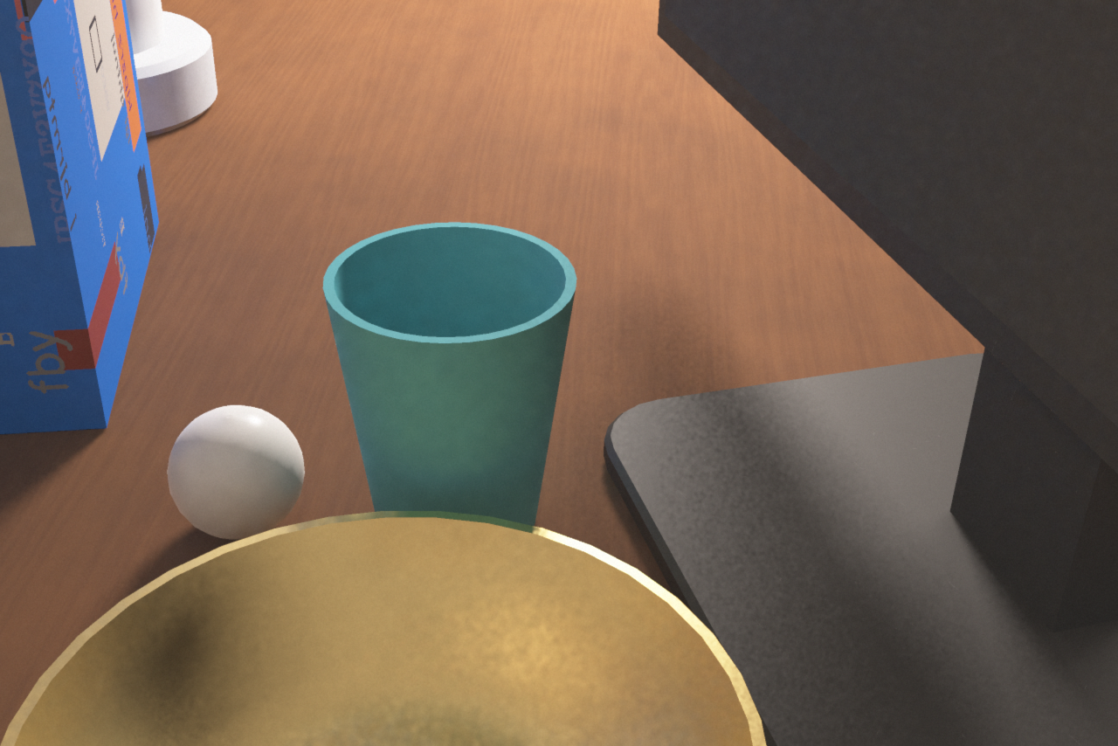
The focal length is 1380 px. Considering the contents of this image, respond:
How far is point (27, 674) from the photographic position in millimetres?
368

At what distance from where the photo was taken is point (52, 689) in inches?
12.50

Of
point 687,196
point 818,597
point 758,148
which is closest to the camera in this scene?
point 818,597

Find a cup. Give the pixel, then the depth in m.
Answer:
(452, 390), 0.365 m

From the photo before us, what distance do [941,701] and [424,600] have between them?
0.136 m

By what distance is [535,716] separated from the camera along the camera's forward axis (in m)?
0.350

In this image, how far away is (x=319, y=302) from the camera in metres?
0.540

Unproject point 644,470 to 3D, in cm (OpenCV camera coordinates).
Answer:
(2.7, 3.1, 43.3)

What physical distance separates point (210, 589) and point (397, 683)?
54 mm

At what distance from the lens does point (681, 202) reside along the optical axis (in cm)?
62.4

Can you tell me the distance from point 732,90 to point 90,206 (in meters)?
0.232

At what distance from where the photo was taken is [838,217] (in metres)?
0.613

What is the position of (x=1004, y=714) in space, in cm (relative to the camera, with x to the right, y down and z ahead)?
(11.2, 8.6, 34.8)

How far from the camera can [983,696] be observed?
0.353 meters

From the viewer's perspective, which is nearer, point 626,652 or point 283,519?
point 626,652

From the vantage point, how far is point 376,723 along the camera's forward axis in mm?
350

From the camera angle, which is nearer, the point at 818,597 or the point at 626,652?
the point at 626,652
